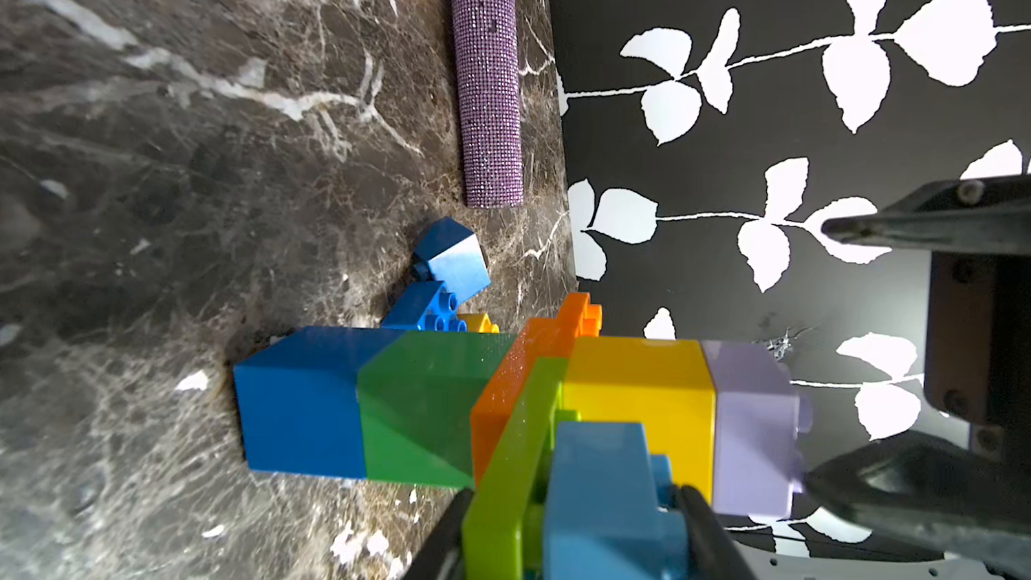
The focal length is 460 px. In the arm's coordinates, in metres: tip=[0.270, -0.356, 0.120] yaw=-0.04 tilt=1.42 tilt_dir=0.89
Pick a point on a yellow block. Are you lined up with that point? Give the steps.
Yellow block: pixel (633, 380)
Spot straight below the gripper: (163, 500)
Offset right in the picture ≈ 0.015 m
Offset up in the picture ≈ 0.025 m
Picture right, in the arm's axes = (cos(yaw), sin(yaw)) = (cos(-0.04), sin(-0.04)) = (0.999, -0.040)
Picture up, in the arm's axes = (-sin(yaw), cos(yaw)) = (0.040, 0.999)
Move = offset right · picture right + offset up · picture up = 0.015 · (0.999, -0.040) + 0.025 · (0.040, 0.999) = (0.016, 0.024) m
New position = tip + move = (0.270, -0.356) + (0.016, 0.024) = (0.286, -0.332) m
Length of the move = √(0.016² + 0.024²) = 0.029 m
Lined up (within 0.02 m)? 0.029 ≥ 0.02, so no
